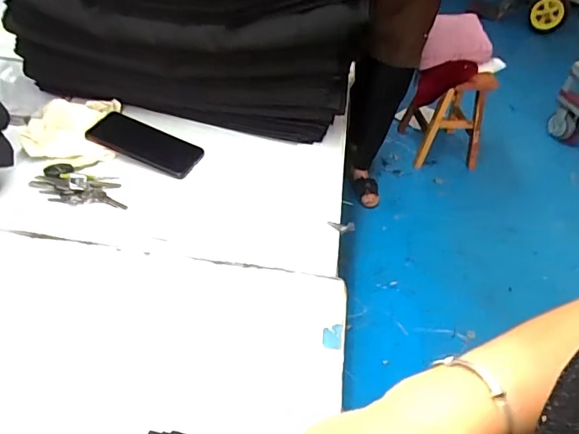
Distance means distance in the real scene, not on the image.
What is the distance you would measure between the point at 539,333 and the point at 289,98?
0.515 meters

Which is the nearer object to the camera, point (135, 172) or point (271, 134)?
point (135, 172)

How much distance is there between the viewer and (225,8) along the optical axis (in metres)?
0.638

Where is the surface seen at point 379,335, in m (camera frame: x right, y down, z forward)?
(0.285, 0.376, 1.502)

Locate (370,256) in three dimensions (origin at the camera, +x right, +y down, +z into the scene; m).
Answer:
(0.309, 0.149, 1.796)

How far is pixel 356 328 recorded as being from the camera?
1513 millimetres

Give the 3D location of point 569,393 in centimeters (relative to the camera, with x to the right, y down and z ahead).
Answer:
(10.3, 6.5, 17.4)

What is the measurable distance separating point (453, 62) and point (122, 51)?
5.741ft

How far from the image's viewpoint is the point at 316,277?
0.571m

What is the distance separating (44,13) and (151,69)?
15.7 cm

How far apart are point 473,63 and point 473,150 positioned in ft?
1.324

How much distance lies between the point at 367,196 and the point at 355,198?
0.194 feet

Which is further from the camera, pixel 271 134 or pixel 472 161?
pixel 472 161

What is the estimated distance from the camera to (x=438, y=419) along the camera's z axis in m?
0.279

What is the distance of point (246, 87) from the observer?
0.716 metres

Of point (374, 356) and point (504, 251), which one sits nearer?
point (374, 356)

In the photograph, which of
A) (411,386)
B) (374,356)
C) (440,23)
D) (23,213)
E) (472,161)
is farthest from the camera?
(472,161)

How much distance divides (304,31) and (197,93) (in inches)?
7.87

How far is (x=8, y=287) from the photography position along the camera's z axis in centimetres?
54.9

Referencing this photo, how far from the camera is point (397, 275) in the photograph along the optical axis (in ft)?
5.742

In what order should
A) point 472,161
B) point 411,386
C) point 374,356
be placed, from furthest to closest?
point 472,161, point 374,356, point 411,386

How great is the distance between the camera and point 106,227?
24.05 inches

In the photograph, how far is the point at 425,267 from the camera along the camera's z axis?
72.43 inches
